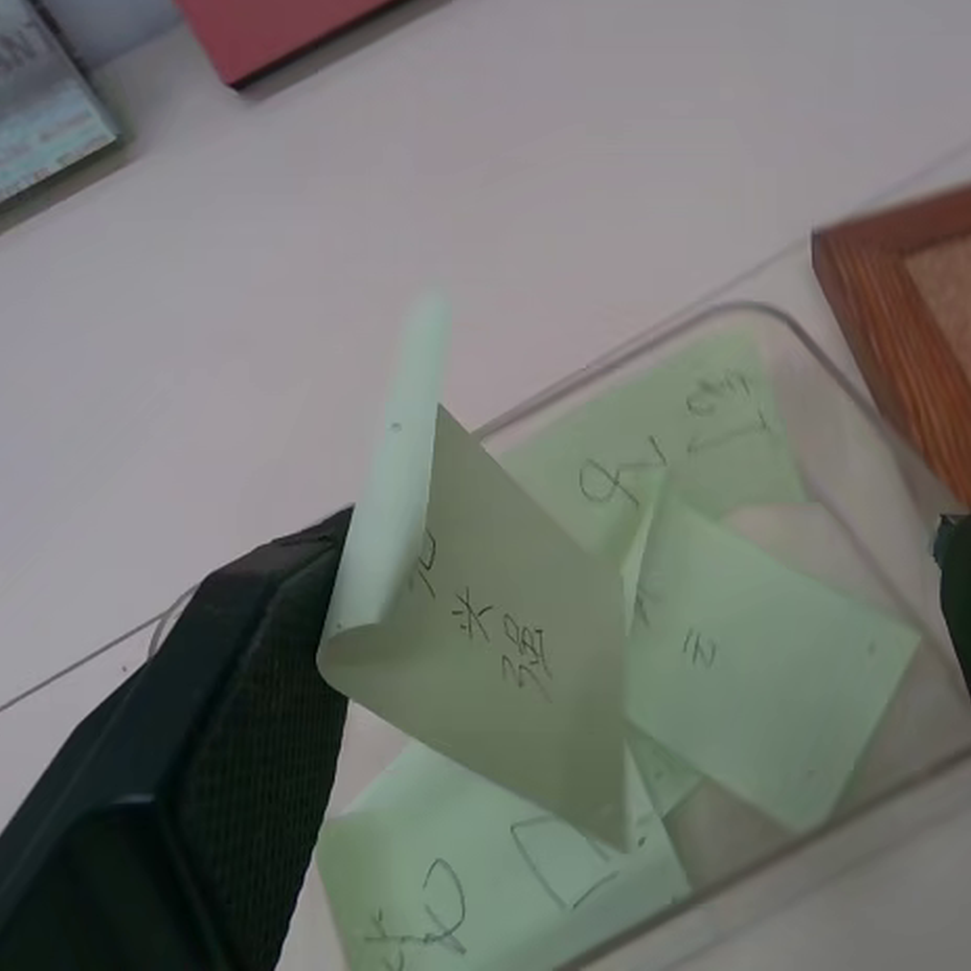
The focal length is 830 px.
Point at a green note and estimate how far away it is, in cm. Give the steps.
Position in the image: (764, 676)
Edges: (637, 610), (869, 739)
Size in pixels = sqrt((869 - 637)^2 + (739 - 610)^2) = 265 px
True size: about 5.7 cm
Depth = focal length * true size / size in pixels = 830 * 5.7 / 265 = 17.9 cm
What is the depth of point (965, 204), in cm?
23.9
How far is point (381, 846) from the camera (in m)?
0.177
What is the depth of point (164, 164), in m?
0.393
